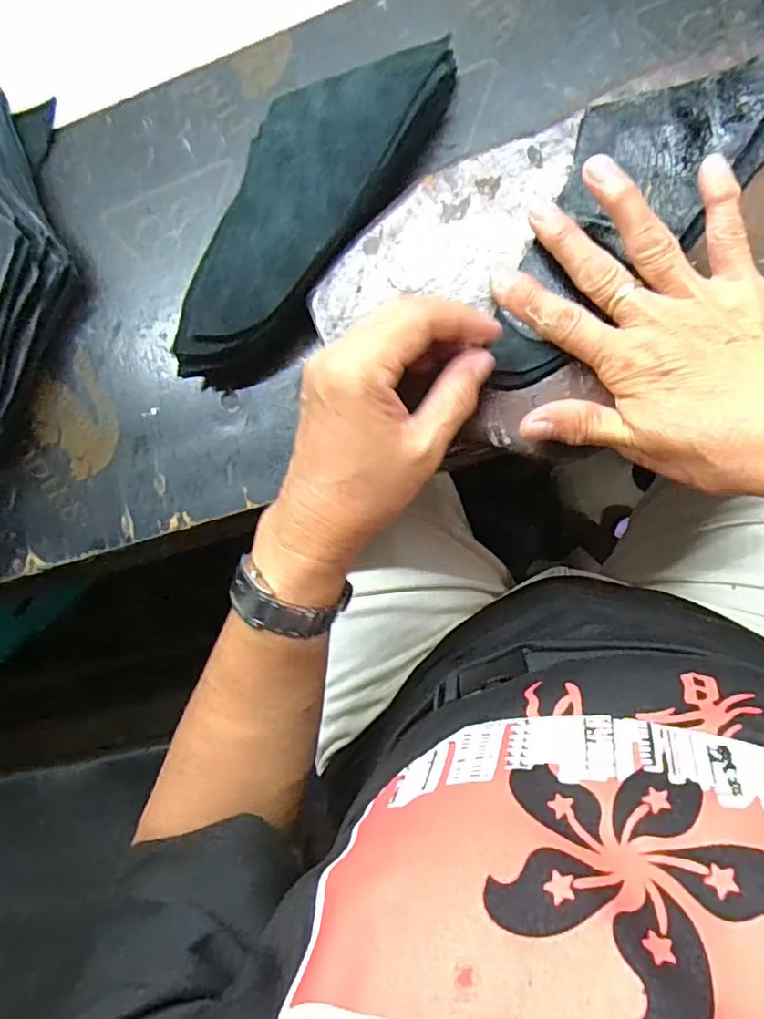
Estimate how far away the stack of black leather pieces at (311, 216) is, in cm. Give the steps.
Edge pixels: (434, 40), (226, 388)
Real span ~ 22.3 cm
Apparent span = sqrt((434 - 226)**2 + (388 - 40)**2) = 405 px
Focal length ~ 570 px
Distance from the camera = focal length * real span / apparent span = 570 * 22.3 / 405 = 31.4 cm
